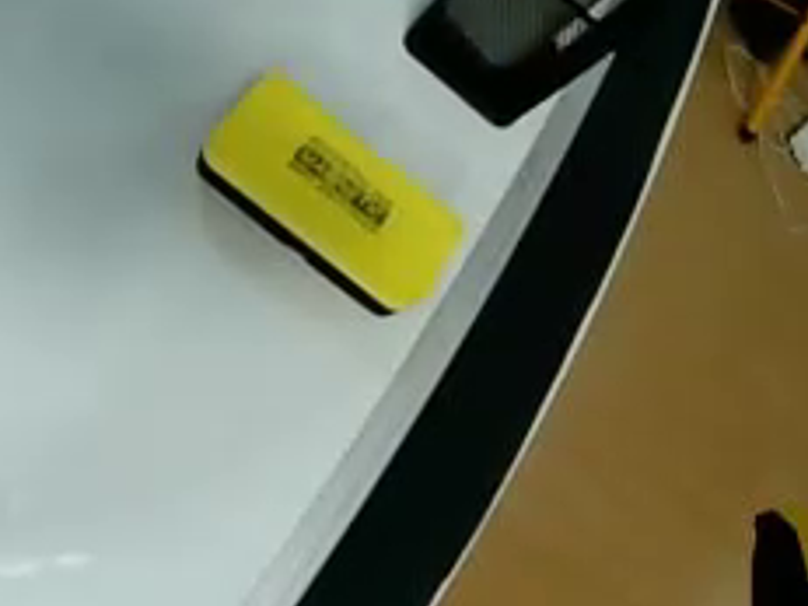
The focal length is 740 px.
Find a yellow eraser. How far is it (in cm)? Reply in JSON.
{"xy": [278, 152], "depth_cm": 29.9}
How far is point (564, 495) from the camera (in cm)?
119.8
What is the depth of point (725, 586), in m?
1.25
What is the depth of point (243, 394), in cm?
29.0
